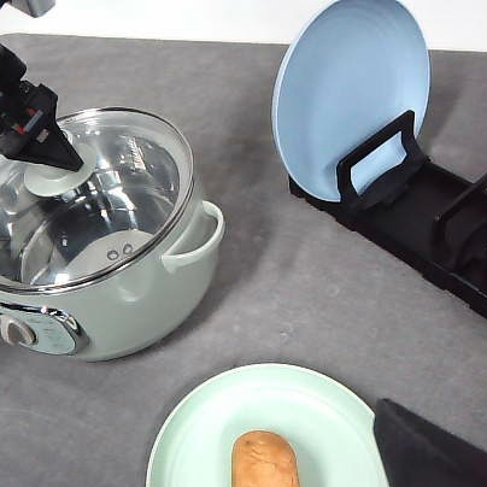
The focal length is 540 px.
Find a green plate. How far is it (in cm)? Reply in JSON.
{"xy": [288, 400], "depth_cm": 48.3}
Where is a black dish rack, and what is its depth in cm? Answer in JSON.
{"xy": [475, 241], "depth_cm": 52.3}
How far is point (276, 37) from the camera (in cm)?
83.0
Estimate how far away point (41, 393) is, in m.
0.56
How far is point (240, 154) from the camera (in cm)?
70.3
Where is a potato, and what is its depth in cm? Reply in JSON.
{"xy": [264, 469], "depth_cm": 40.6}
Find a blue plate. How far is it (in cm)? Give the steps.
Pixel: (355, 69)
Opposite edges: (279, 151), (418, 28)
Size in the image = √((418 - 279)² + (151 - 28)²) = 186 px
Actual size ≈ 19.0 cm
Depth = focal length · actual size / size in the image = 540 · 19.0 / 186 = 55.2 cm
